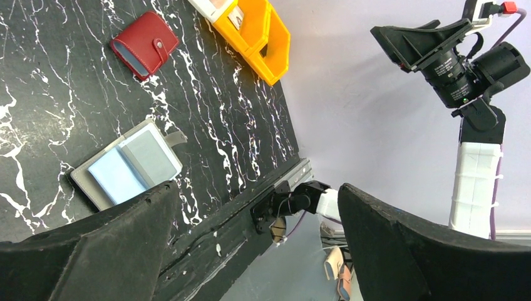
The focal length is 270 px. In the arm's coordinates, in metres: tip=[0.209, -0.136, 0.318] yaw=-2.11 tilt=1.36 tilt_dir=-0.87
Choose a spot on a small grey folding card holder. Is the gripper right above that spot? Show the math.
Small grey folding card holder: pixel (137, 163)
Where the gripper would land: (36, 212)
Gap right in the picture ≈ 0.106 m
Gap up in the picture ≈ 0.081 m
Picture right, in the arm's axes = (cos(yaw), sin(yaw)) = (cos(-2.11), sin(-2.11)) = (-0.513, -0.858)
Picture up, in the arm's axes = (-sin(yaw), cos(yaw)) = (0.858, -0.513)
Move = gap right × picture right + gap up × picture up = 0.106 × (-0.513, -0.858) + 0.081 × (0.858, -0.513) = (0.015, -0.133) m
Goal = tip + move = (0.209, -0.136) + (0.015, -0.133) = (0.224, -0.269) m
Length of the move = √(0.015² + (-0.133)²) = 0.134 m
Lined up (within 0.02 m)? 0.134 ≥ 0.02, so no
